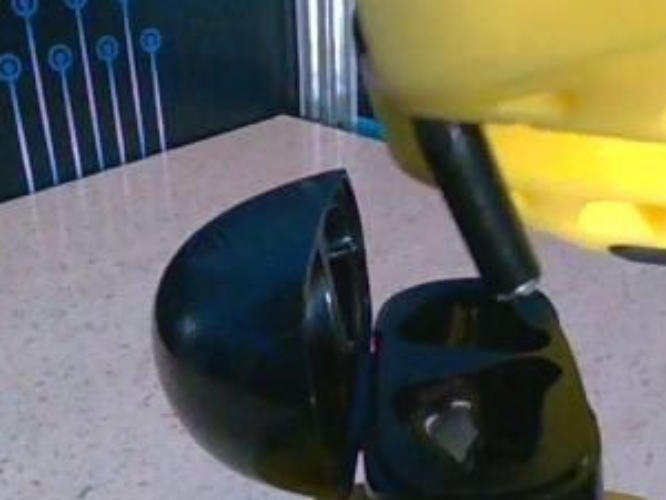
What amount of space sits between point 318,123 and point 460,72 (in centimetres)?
74.4

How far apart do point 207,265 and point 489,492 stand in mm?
29

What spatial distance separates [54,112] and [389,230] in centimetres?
25.0

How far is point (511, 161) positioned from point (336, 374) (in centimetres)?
3.0

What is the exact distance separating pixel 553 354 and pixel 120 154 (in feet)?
2.051

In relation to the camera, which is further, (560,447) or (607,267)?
(607,267)

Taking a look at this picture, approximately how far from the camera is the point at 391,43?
0.226 ft

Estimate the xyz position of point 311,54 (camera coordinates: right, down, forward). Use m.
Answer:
(-0.017, -0.173, 0.774)

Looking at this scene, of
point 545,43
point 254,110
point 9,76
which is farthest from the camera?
point 254,110

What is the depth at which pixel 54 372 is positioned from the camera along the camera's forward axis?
0.428m

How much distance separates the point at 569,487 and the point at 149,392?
36.1 cm

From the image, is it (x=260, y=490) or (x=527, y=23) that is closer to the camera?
(x=527, y=23)

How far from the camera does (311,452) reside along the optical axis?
0.217 ft

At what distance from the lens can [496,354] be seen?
8.4 centimetres

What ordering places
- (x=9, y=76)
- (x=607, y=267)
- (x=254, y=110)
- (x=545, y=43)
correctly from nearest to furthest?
(x=545, y=43), (x=607, y=267), (x=9, y=76), (x=254, y=110)

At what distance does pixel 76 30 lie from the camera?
62.3 centimetres

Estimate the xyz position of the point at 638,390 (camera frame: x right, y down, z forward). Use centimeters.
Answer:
(14.3, 6.6, 39.1)

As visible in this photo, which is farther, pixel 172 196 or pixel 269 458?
pixel 172 196

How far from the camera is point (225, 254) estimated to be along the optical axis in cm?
7.5

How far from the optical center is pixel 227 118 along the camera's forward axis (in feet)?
2.444

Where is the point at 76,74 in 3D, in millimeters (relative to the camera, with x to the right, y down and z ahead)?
(-175, -122, 634)

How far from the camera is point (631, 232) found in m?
0.098

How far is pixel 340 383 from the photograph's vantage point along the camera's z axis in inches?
3.02
